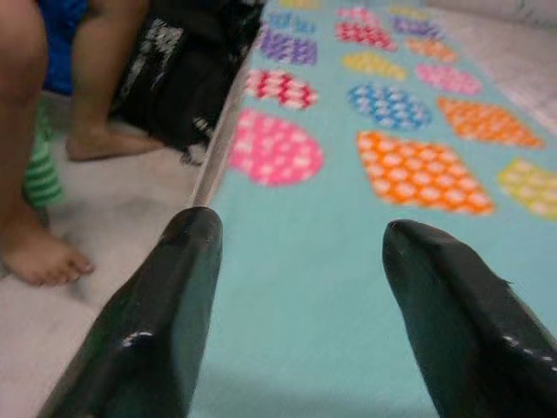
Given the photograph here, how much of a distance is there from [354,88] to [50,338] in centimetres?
69.2

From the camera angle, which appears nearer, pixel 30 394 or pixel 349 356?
pixel 349 356

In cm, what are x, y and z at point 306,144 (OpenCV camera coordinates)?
(3.1, -7.3, 41.6)

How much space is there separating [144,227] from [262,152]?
56.1 centimetres

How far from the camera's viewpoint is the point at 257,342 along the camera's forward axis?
0.226 m

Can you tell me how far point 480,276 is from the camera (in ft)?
0.221

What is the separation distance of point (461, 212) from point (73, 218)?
2.735 ft

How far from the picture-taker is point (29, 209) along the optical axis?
74.3 centimetres

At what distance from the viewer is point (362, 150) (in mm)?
429

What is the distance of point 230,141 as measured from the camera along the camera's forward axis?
0.401 meters

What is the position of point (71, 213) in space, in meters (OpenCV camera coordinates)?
(-0.503, 0.016, 0.849)

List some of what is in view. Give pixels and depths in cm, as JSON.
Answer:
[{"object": "blanket", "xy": [347, 286], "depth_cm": 27.1}]

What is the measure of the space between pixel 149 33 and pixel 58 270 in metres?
0.669

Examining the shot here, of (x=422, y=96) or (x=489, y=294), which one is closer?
(x=489, y=294)

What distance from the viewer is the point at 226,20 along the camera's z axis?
98.5 centimetres

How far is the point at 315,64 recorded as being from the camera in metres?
0.625

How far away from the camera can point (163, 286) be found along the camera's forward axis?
0.206 feet

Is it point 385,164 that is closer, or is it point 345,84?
point 385,164
